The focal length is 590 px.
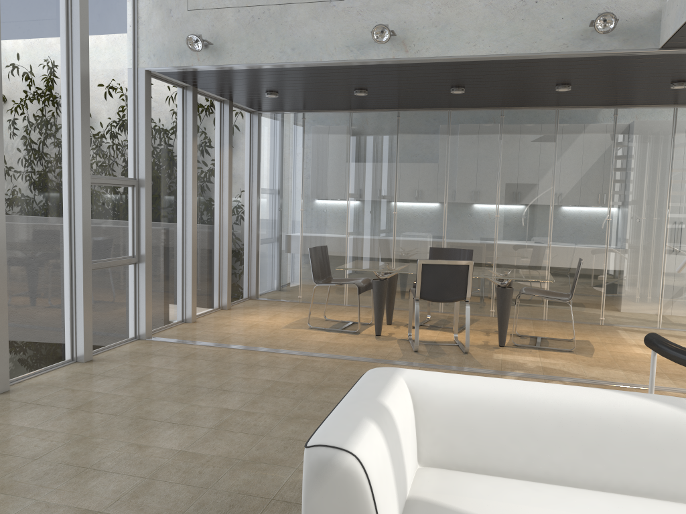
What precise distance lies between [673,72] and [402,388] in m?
4.55

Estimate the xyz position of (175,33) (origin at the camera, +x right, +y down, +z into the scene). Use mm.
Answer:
(-1594, -2130, 5664)

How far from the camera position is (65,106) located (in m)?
4.94

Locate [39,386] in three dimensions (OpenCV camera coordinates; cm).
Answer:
(-229, 98, 448)

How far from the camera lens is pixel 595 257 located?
7.39 metres

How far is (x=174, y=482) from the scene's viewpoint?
9.95 ft

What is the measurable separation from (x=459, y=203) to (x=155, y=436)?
5289mm

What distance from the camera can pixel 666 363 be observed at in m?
5.68

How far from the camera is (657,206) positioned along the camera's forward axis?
7.19m

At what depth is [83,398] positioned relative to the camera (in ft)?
13.9

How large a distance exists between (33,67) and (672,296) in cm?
720

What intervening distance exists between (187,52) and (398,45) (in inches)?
79.7

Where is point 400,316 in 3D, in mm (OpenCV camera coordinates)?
(745, 771, 7636)

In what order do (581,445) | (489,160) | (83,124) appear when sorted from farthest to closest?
1. (489,160)
2. (83,124)
3. (581,445)

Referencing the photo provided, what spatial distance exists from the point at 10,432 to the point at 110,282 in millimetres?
2176

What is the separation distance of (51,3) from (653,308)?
7159 mm

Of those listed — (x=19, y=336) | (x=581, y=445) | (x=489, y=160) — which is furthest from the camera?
(x=489, y=160)

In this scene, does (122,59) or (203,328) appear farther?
(203,328)

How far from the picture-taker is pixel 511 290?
605cm

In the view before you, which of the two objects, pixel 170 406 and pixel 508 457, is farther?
pixel 170 406

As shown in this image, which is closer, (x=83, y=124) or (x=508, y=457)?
(x=508, y=457)

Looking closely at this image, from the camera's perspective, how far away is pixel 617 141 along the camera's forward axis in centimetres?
721

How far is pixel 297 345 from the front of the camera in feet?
19.6
